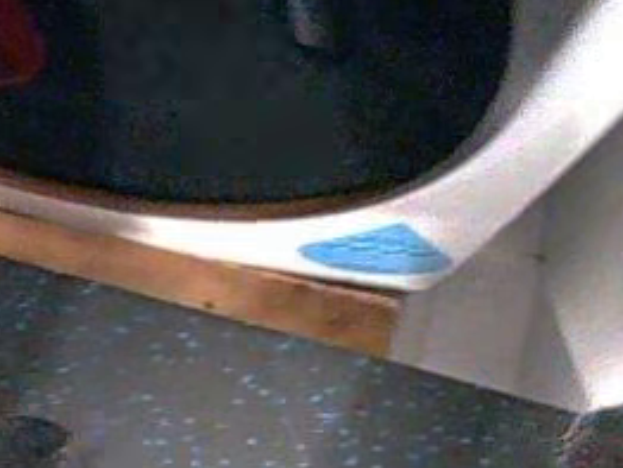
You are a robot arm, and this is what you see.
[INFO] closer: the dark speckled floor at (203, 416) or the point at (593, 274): dark speckled floor at (203, 416)
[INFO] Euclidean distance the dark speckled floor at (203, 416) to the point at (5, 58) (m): 0.274
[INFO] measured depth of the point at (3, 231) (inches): 28.6
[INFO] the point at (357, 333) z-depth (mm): 727
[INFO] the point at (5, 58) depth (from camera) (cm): 64.0
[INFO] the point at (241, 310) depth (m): 0.723
